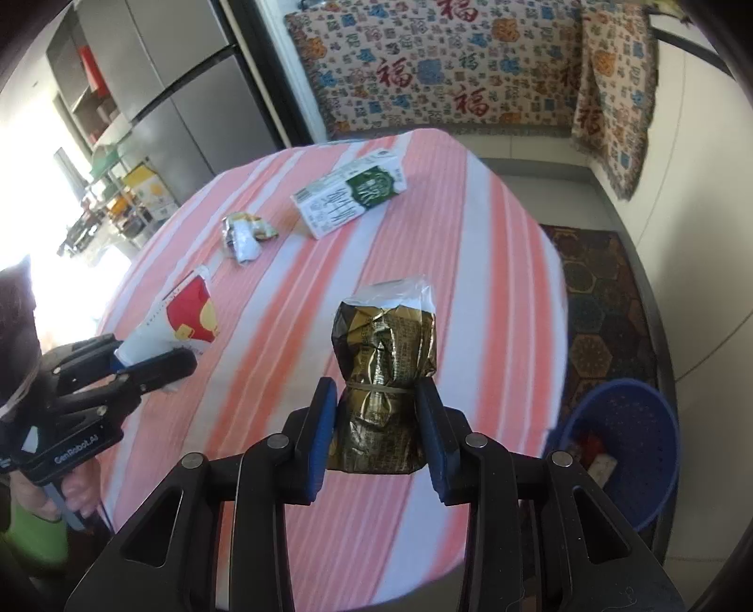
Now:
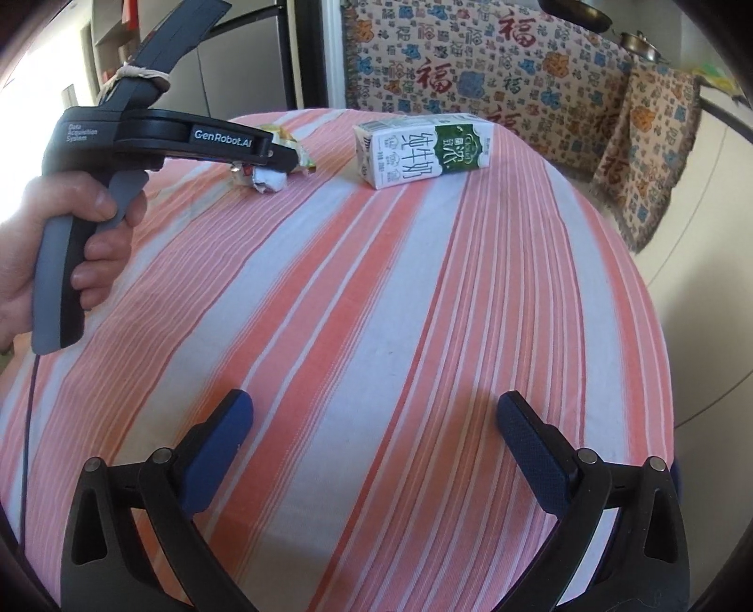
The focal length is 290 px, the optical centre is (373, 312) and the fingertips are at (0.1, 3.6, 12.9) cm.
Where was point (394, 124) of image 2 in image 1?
[314, 190]
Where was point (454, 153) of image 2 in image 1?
[370, 192]
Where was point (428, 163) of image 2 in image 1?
[350, 209]
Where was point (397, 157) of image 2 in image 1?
[324, 213]
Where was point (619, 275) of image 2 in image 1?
[506, 267]
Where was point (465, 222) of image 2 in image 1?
[374, 255]
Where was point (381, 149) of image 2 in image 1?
[309, 213]
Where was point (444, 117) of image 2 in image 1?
[354, 166]
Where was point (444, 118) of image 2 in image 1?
[353, 168]
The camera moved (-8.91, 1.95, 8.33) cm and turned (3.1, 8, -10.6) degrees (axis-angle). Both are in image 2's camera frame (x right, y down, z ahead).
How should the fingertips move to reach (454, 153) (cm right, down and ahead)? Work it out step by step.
Match in image 1: (370, 192)
Lens distortion: too large to triangulate
Estimated depth ≈ 20.6 cm
Right of the camera ≈ 6.7 cm
Down from the camera ≈ -13.1 cm
From the fingertips = (right, down, depth) − fingertips = (6.7, -13.1, 20.6) − (0.1, 3.6, 12.9) = (6.6, -16.7, 7.7) cm
If I closed now, would that point be between the fingertips? no
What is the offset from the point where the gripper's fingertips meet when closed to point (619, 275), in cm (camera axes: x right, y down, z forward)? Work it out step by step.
Match in image 1: (506, 267)
Lens distortion: too large to triangulate
Estimated depth ≈ 14.6 cm
Right of the camera ≈ 17.0 cm
Down from the camera ≈ -2.6 cm
From the fingertips = (right, down, depth) − fingertips = (17.0, -2.6, 14.6) − (0.1, 3.6, 12.9) = (16.9, -6.2, 1.7) cm
If I closed now, would that point be between the fingertips? no
